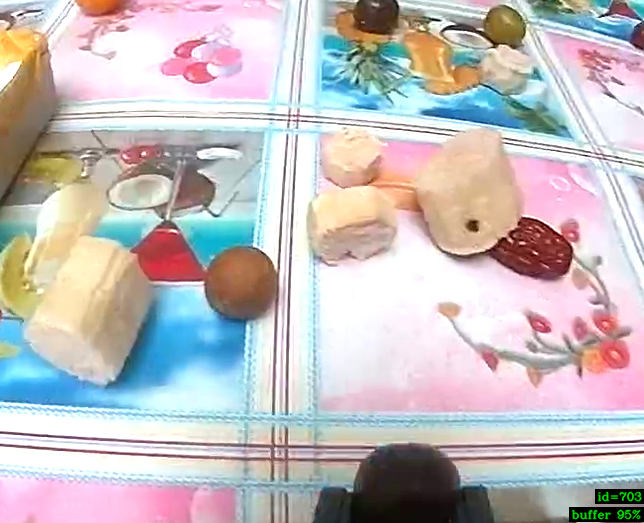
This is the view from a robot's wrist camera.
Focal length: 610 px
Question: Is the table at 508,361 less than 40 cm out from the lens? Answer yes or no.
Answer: yes

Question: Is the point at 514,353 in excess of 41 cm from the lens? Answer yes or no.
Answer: no

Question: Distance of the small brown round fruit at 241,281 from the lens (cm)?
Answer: 17

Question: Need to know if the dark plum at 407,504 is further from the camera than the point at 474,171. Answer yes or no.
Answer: no

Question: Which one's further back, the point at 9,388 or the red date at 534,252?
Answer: red date at 534,252

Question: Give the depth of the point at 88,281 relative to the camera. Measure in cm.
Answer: 16

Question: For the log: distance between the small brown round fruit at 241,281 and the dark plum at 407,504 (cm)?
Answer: 9

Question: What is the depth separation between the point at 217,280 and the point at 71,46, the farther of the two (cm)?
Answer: 12

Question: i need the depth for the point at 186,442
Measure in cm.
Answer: 16

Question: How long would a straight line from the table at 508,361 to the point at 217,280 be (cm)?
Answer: 9

